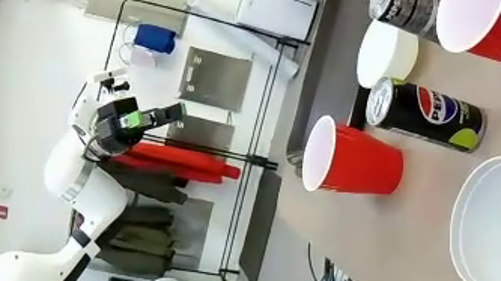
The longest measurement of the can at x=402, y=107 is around 12.4 cm.
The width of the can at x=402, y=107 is 4.8 cm.
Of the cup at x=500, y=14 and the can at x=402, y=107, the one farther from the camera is the can.
